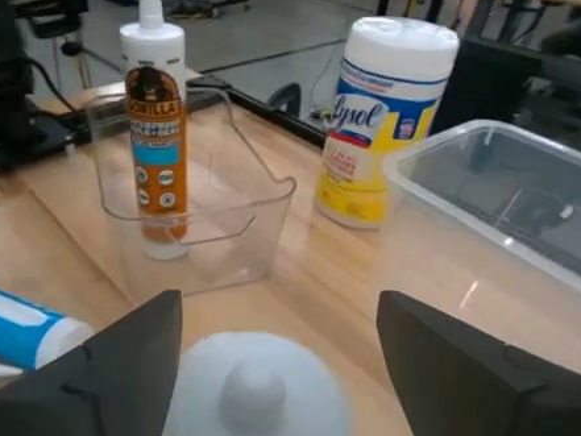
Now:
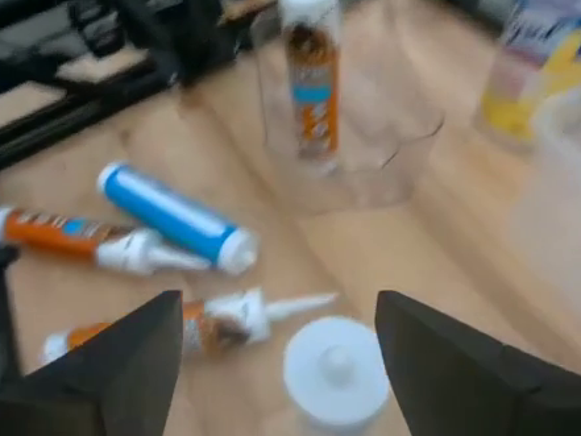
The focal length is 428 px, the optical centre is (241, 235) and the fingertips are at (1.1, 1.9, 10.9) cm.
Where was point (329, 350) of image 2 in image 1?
[241, 366]
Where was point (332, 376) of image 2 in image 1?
[247, 419]
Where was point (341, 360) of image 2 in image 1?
[265, 379]
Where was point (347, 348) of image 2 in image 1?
[270, 359]
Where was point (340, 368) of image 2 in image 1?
[263, 396]
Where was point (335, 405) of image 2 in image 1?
out of view
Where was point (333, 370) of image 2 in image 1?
[250, 407]
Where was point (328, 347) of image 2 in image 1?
[237, 361]
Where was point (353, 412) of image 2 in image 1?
out of view
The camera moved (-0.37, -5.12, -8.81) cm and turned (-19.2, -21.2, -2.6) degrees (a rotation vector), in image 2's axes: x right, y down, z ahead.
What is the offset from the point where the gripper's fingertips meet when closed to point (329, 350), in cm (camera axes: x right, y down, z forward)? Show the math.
Match in image 1: (241, 366)
Lens distortion: small
Without the rotation = (241, 366) rotated by (19.2, 21.2, 2.6) degrees = (402, 224)
Disparity in y = 224 − 350 = -126 px
Pixels from centre = 224 − 235 = -11 px
Depth = (focal length × move down − pixels from centre × move ahead) ÷ disparity = (428 × (-5.12) − (-11) × (-8.81)) ÷ (-126) = (-2191.36 − 96.91) ÷ (-126) = -2288.27 ÷ (-126) = 18.2 cm
Right of the camera = (x − centre x) × depth ÷ focal length = (329 − 241) × 18.2 ÷ 428 = 3.7 cm
Down from the camera = (y − centre y) × depth ÷ focal length = (350 − 235) × 18.2 ÷ 428 = 4.9 cm
Offset = (right, down, depth) − fingertips = (3.7, 4.9, 18.2) − (1.1, 1.9, 10.9) = (2.6, 3.0, 7.3) cm
Between the fingers? no
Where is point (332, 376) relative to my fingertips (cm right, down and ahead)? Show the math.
Match in image 1: (247, 419)
Lens distortion: small
Without the rotation = (247, 419) rotated by (19.2, 21.2, 2.6) degrees = (402, 275)
Disparity in y = 275 − 376 = -101 px
Pixels from centre = 275 − 235 = 40 px
Depth = (focal length × move down − pixels from centre × move ahead) ÷ disparity = (428 × (-5.12) − 40 × (-8.81)) ÷ (-101) = (-2191.36 − (-352.4)) ÷ (-101) = -1838.96 ÷ (-101) = 18.2 cm
Right of the camera = (x − centre x) × depth ÷ focal length = (332 − 241) × 18.2 ÷ 428 = 3.9 cm
Down from the camera = (y − centre y) × depth ÷ focal length = (376 − 235) × 18.2 ÷ 428 = 6.0 cm
Offset = (right, down, depth) − fingertips = (3.9, 6.0, 18.2) − (1.1, 1.9, 10.9) = (2.8, 4.1, 7.3) cm
Between the fingers? no
